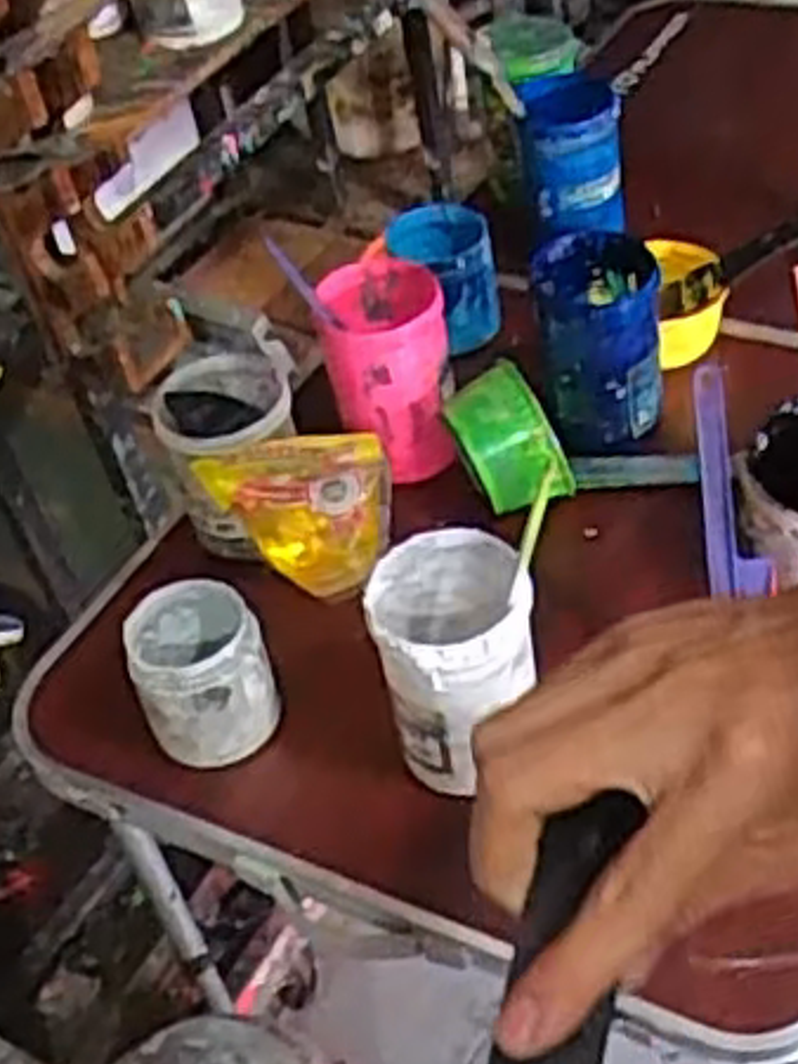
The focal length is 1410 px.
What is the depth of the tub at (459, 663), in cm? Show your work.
Endpoints: (402, 541), (473, 794)
True size ≈ 16.6 cm
Apparent size = √((473 - 402)² + (794 - 541)²) = 263 px
Distance = focal length × true size / apparent size = 1410 × 16.6 / 263 = 89.0 cm
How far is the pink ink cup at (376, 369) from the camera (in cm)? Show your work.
Endpoints: (373, 256), (400, 486)
True size ≈ 18.1 cm
Apparent size = √((400 - 373)² + (486 - 256)²) = 232 px
Distance = focal length × true size / apparent size = 1410 × 18.1 / 232 = 110.0 cm
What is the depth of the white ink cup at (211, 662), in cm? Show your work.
Endpoints: (175, 581), (227, 766)
True size ≈ 12.7 cm
Apparent size = √((227 - 175)² + (766 - 581)²) = 192 px
Distance = focal length × true size / apparent size = 1410 × 12.7 / 192 = 93.3 cm
